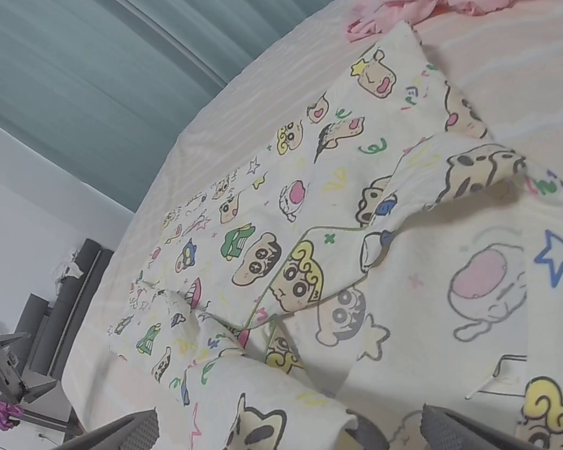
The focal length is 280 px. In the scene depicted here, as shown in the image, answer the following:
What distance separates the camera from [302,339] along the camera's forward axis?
0.166 meters

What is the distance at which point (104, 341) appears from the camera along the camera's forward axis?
1.713 ft

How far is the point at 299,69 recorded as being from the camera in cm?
56.4

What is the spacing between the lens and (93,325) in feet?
2.281

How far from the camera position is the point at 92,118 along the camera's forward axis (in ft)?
5.702

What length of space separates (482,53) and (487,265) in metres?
0.206

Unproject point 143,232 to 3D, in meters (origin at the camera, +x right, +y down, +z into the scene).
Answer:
(-0.398, 0.014, 0.764)

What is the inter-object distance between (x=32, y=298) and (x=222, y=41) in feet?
7.333

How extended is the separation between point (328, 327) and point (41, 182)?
9.175ft

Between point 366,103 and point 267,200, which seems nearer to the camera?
point 366,103

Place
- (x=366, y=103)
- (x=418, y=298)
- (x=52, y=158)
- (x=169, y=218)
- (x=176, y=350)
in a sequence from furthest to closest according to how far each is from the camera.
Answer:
(x=52, y=158)
(x=169, y=218)
(x=176, y=350)
(x=366, y=103)
(x=418, y=298)

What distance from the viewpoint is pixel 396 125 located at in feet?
0.646

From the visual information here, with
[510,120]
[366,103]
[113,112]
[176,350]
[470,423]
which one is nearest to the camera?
[470,423]

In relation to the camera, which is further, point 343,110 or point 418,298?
point 343,110

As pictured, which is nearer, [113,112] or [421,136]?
[421,136]

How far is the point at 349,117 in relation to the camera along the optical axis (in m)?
0.234

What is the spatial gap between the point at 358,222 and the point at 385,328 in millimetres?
77

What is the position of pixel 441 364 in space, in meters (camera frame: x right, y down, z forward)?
(0.068, 0.056, 0.098)

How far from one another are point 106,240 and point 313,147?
2.578 metres

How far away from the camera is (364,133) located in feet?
0.704

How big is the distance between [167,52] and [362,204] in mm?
1694

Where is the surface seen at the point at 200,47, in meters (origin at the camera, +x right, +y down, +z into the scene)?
(-0.425, -0.966, 1.386)

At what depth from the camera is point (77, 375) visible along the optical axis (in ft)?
1.925
